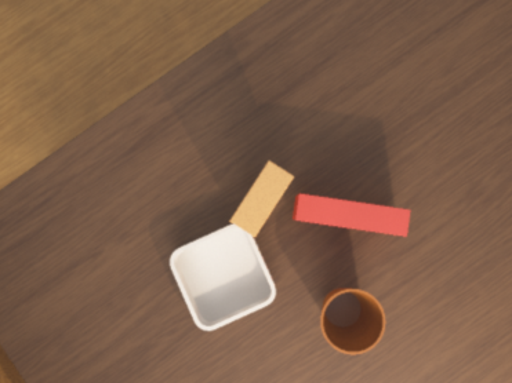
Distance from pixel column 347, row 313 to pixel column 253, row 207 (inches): 11 in
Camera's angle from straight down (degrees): 2°
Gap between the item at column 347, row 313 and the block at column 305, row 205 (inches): 3 in
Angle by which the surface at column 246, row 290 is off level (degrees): 0°
